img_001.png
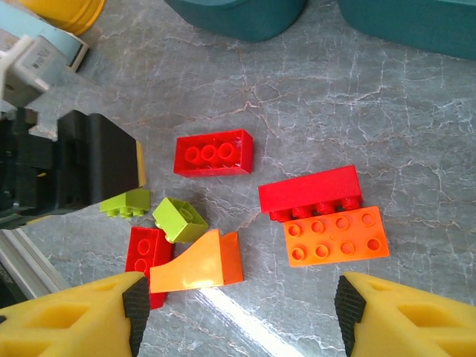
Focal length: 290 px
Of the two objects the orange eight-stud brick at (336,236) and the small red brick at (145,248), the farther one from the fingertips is the small red brick.
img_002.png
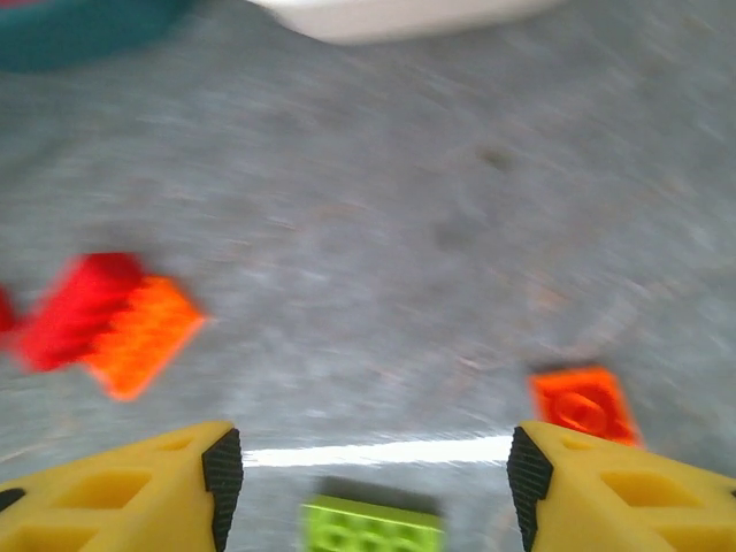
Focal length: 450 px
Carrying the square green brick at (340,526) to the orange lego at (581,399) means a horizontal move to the right in the frame.
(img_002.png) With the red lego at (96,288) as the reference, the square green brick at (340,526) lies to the right in the picture.
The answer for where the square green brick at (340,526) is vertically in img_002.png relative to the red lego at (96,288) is down.
